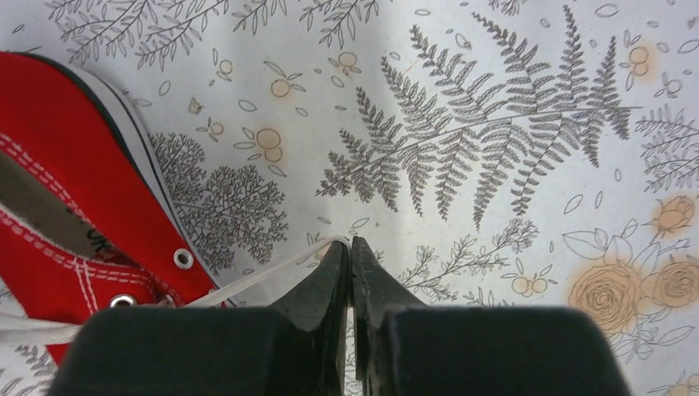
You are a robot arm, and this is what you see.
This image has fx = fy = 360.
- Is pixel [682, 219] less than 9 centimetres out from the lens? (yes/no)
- No.
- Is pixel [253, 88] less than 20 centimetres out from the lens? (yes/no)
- Yes.
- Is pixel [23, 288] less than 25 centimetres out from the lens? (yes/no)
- Yes.
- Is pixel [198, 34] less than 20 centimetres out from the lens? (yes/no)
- Yes.
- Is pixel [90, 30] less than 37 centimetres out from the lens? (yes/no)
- Yes.
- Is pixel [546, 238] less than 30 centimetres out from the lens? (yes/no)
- Yes.
